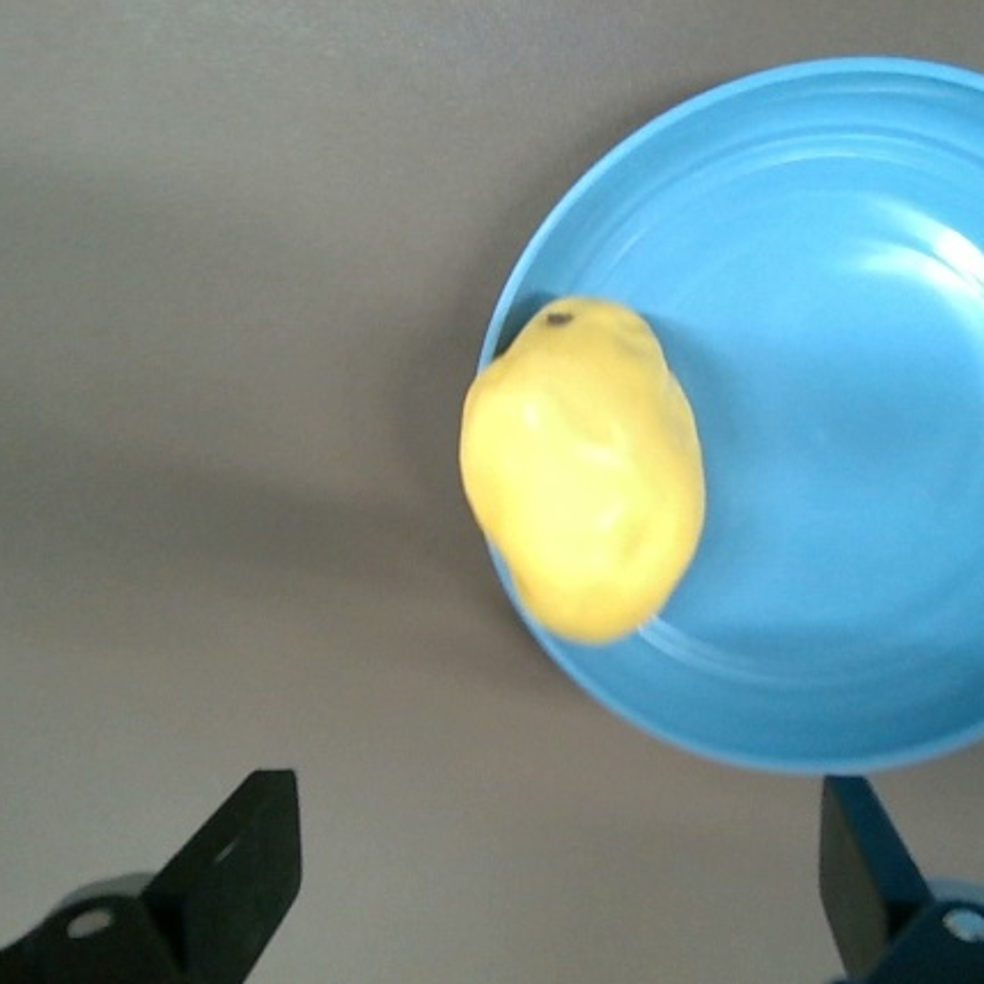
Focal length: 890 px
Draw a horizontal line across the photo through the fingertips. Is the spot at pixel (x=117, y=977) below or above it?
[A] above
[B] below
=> [B]
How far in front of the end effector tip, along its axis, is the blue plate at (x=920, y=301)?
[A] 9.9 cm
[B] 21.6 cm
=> [A]
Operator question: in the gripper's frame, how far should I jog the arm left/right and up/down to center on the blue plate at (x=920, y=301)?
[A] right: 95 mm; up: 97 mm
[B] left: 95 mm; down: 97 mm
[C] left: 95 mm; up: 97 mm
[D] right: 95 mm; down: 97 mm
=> [A]
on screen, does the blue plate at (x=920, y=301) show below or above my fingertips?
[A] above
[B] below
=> [A]
